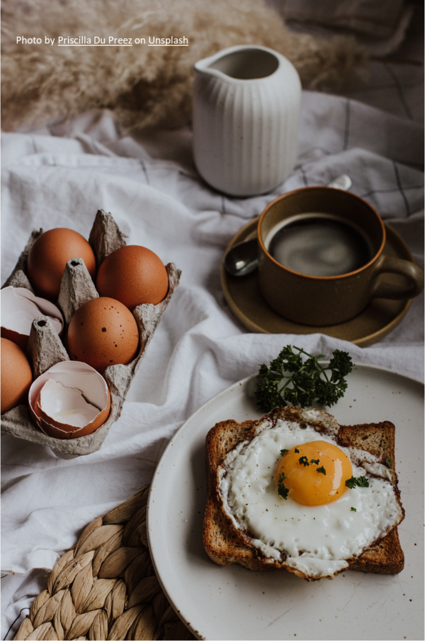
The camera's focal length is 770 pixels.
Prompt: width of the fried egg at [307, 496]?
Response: 10.6 centimeters

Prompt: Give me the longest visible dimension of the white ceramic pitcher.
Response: 11.6 centimeters

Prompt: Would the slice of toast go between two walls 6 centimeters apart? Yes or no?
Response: no

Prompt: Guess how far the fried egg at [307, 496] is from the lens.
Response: 44.8 centimeters

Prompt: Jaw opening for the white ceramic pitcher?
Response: 8.2 centimeters

